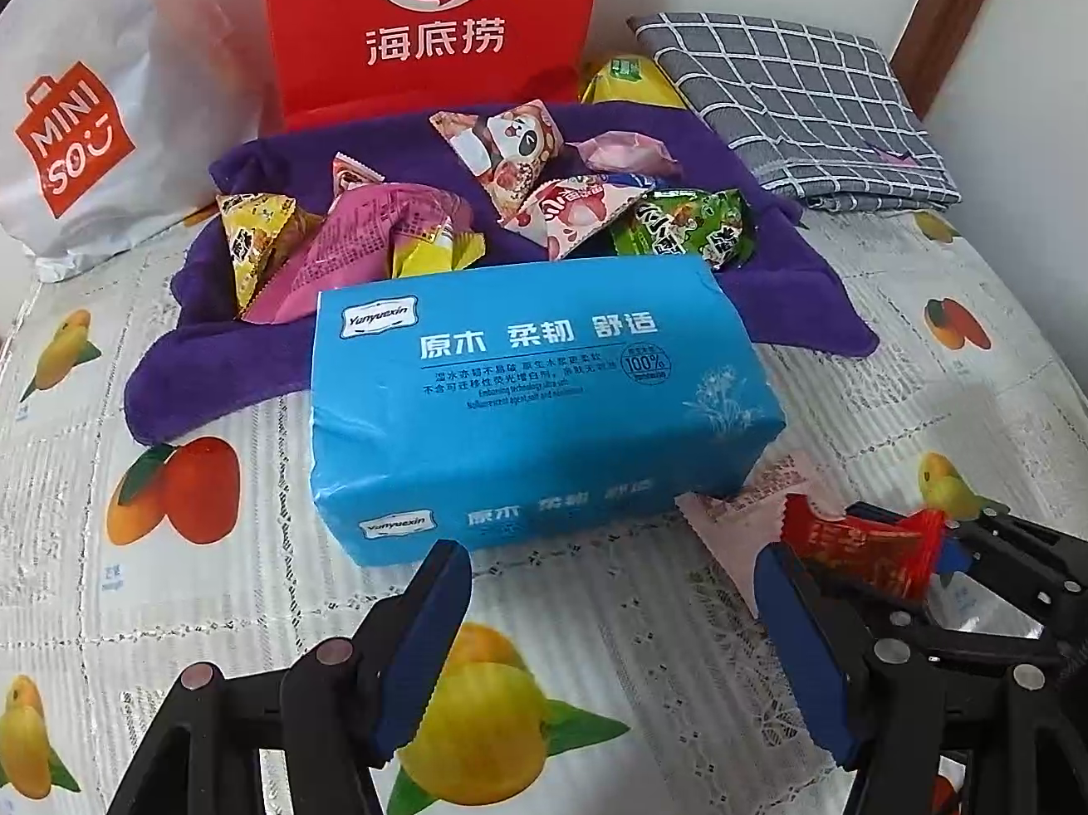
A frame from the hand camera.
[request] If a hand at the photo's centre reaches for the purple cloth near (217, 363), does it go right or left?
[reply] Left
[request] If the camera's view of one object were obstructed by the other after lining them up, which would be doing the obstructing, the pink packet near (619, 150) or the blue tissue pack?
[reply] The blue tissue pack
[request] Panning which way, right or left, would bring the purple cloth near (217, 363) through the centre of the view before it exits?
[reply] Left
